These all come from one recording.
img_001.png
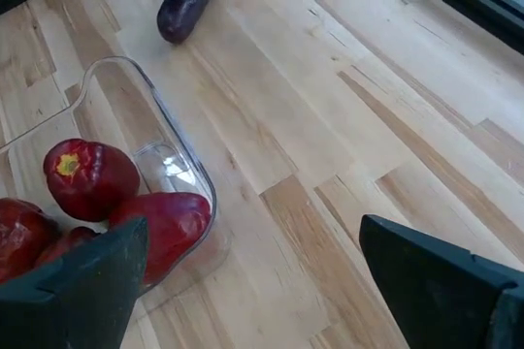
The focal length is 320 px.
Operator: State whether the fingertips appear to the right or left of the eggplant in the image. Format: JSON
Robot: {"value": "right"}
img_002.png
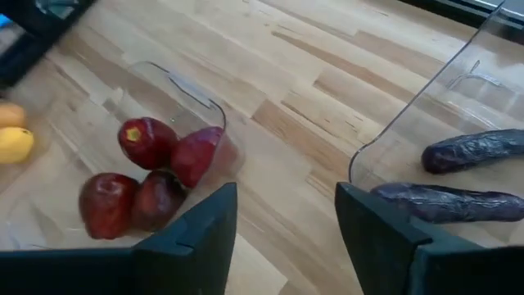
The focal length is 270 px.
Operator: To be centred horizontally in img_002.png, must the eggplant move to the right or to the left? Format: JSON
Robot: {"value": "left"}
